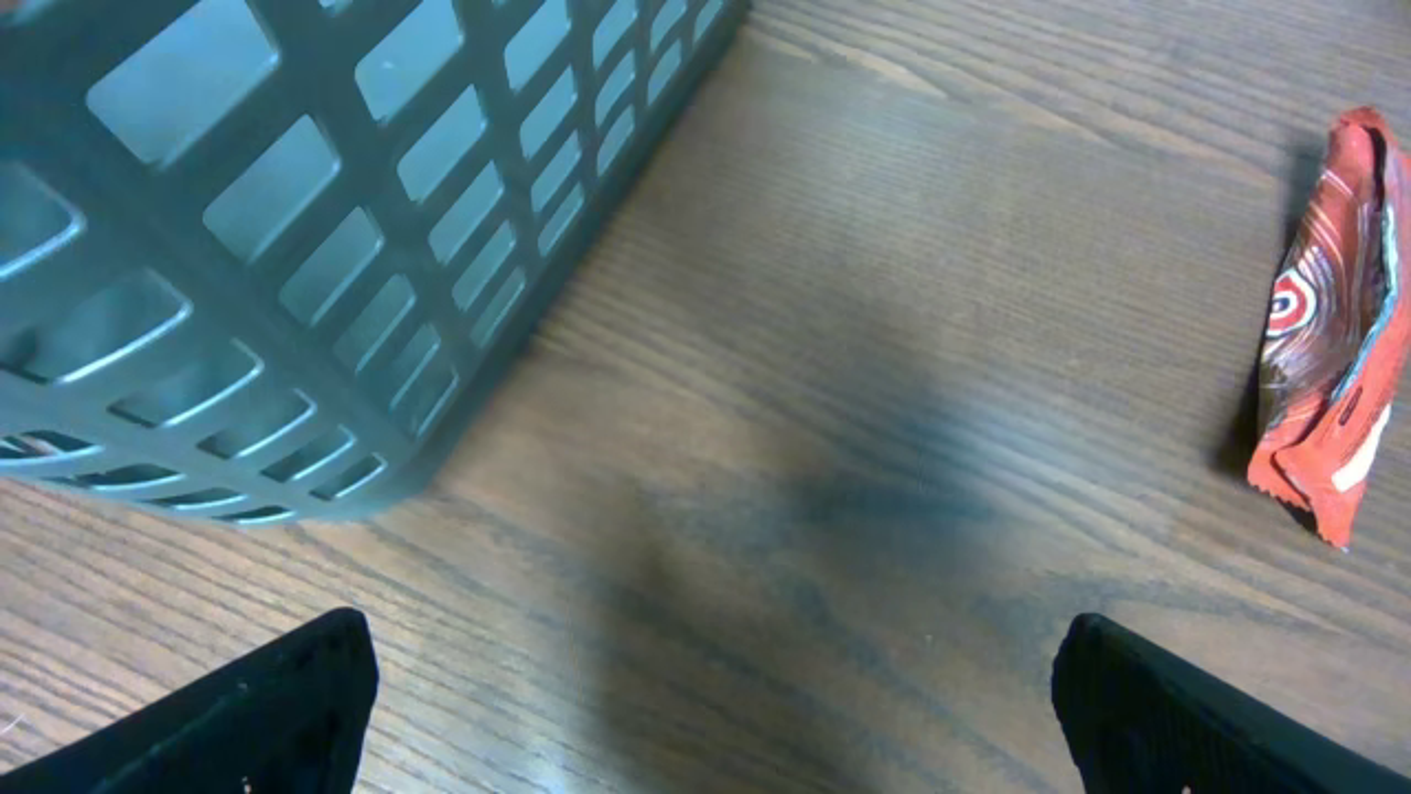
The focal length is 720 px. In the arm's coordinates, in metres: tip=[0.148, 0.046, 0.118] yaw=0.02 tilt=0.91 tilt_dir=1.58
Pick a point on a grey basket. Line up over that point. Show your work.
Grey basket: at (243, 389)
Spot straight below the gripper: (696, 705)
Error right in the image ≈ -0.084 m
Error up in the image ≈ 0.046 m
Image right, in the arm's axes = (cos(yaw), sin(yaw)) = (cos(0.02), sin(0.02)) = (1.000, 0.020)
Image up, in the arm's axes = (-sin(yaw), cos(yaw)) = (-0.020, 1.000)
Move = error right × image right + error up × image up = -0.084 × (1.000, 0.020) + 0.046 × (-0.020, 1.000) = (-0.085, 0.044) m
New position = tip + move = (0.148, 0.046) + (-0.085, 0.044) = (0.063, 0.090) m
Length of the move = √((-0.085)² + 0.044²) = 0.096 m
Lined up to begin with (within 0.02 m)? 0.096 ≥ 0.02, so no
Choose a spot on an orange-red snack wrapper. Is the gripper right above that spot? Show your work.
Orange-red snack wrapper: at (1339, 307)
Spot straight below the gripper: (696, 705)
Error right in the image ≈ 0.221 m
Error up in the image ≈ 0.126 m
Image right, in the arm's axes = (cos(yaw), sin(yaw)) = (cos(0.02), sin(0.02)) = (1.000, 0.020)
Image up, in the arm's axes = (-sin(yaw), cos(yaw)) = (-0.020, 1.000)
Move = error right × image right + error up × image up = 0.221 × (1.000, 0.020) + 0.126 × (-0.020, 1.000) = (0.218, 0.130) m
New position = tip + move = (0.148, 0.046) + (0.218, 0.130) = (0.366, 0.176) m
Length of the move = √(0.218² + 0.130²) = 0.254 m
Lined up (within 0.02 m)? 0.254 ≥ 0.02, so no
